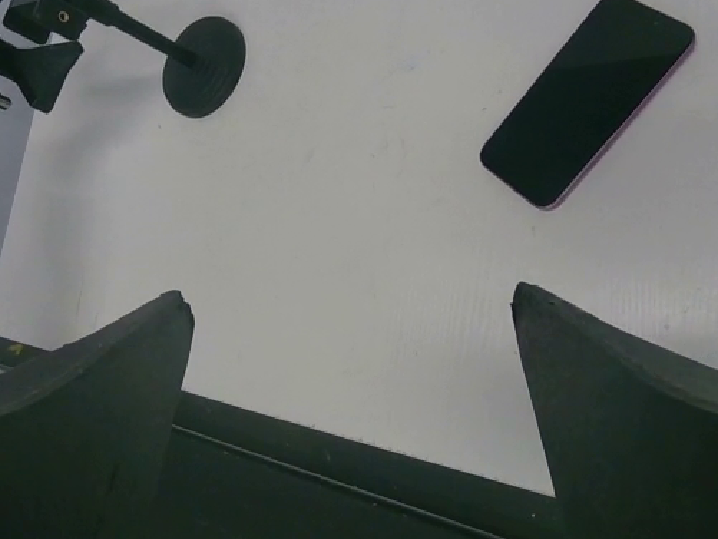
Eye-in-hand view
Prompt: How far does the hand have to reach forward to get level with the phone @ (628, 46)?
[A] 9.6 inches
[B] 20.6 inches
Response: A

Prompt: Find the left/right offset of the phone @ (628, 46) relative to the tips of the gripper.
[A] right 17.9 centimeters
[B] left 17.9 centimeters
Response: A

